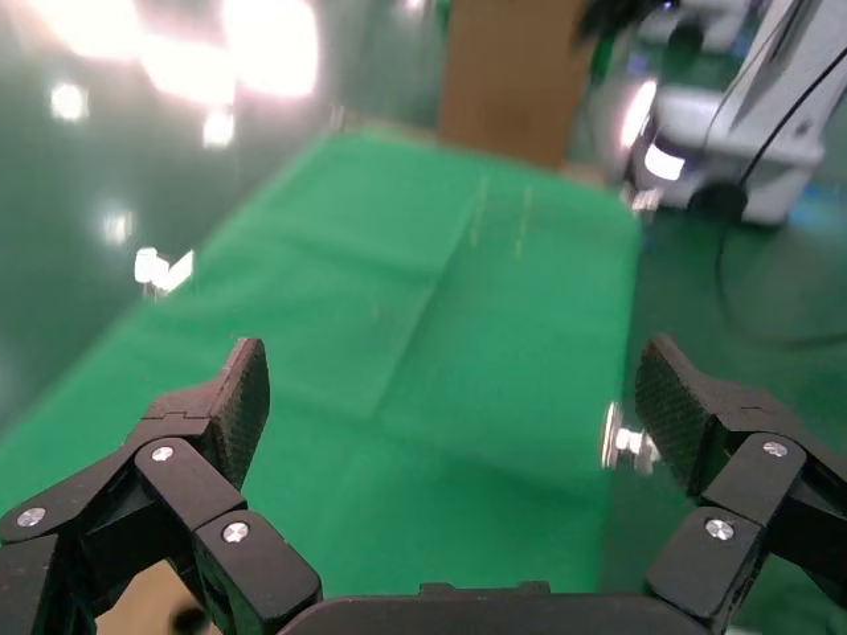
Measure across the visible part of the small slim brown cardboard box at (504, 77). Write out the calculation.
Actual size ≈ 41.1 cm
Edges: (447, 72), (584, 86)
Apparent size = √((584 − 447)² + (86 − 72)²) = 138 px
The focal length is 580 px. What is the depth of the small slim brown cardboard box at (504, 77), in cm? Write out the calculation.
Depth = focal length × actual size ÷ apparent size = 580 × 41.1 ÷ 138 = 172.7 cm
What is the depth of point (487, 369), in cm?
71.0
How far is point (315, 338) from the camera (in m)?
0.72
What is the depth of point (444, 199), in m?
0.98
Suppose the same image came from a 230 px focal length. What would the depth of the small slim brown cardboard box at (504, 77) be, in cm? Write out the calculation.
Depth = focal length × actual size ÷ apparent size = 230 × 41.1 ÷ 138 = 68.5 cm
